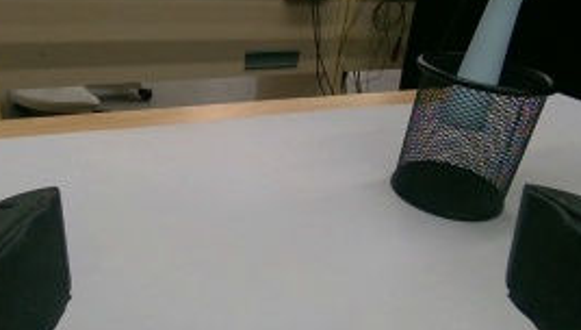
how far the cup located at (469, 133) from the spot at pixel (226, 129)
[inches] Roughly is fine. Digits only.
8
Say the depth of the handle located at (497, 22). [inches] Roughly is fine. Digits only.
14
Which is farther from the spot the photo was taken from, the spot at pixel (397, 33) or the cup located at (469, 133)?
spot at pixel (397, 33)
